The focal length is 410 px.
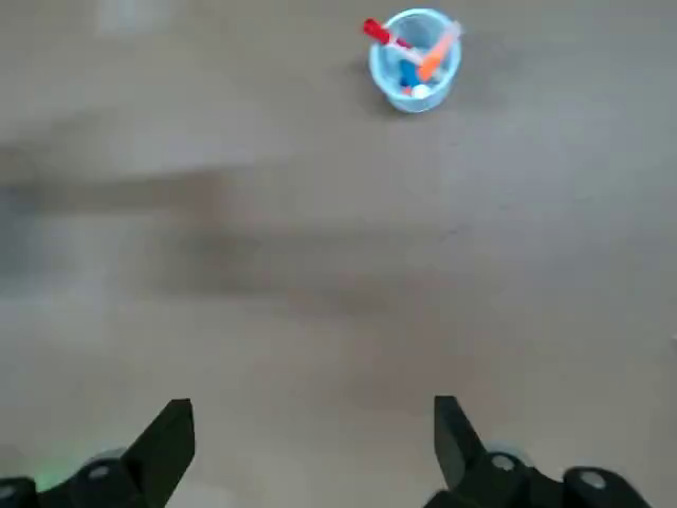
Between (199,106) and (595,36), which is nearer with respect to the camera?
(595,36)

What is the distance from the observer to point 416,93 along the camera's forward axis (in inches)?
16.38

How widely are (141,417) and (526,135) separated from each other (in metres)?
0.76

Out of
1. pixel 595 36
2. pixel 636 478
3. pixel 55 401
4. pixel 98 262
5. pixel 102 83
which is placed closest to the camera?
pixel 595 36

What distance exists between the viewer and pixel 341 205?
571 millimetres

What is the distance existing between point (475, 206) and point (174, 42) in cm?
49.0

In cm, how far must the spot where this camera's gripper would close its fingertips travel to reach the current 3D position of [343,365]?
46.8

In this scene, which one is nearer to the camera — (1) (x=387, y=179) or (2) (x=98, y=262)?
(1) (x=387, y=179)

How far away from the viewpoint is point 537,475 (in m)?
0.10

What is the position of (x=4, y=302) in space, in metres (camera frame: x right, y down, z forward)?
(-0.629, 0.087, 0.763)

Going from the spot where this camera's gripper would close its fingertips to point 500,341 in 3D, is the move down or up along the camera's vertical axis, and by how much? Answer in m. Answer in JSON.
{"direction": "down", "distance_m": 0.060}

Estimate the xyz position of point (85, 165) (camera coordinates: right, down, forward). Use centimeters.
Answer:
(-41.8, -14.8, 66.7)

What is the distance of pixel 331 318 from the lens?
602 mm

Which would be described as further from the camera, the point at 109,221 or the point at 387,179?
the point at 109,221

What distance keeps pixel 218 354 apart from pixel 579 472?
2.078 ft

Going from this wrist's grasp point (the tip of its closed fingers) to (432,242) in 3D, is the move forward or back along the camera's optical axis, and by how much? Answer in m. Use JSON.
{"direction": "forward", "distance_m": 0.392}

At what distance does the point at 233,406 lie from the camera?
67.2 centimetres

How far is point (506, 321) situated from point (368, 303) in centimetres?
18.5

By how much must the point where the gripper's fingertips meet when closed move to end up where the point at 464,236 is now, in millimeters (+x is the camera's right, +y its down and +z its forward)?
(172, -80, 380)

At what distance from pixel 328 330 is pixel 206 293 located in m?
0.20

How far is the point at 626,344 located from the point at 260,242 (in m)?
0.51

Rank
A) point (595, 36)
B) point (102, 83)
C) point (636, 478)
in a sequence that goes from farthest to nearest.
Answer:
point (102, 83) > point (636, 478) > point (595, 36)

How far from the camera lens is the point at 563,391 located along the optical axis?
53.6 cm

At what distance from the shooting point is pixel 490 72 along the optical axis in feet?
1.63

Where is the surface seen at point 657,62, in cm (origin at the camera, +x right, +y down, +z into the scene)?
(35.3, -21.5, 45.3)

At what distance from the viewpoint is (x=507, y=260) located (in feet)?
1.73

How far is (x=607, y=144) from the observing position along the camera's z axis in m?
0.48
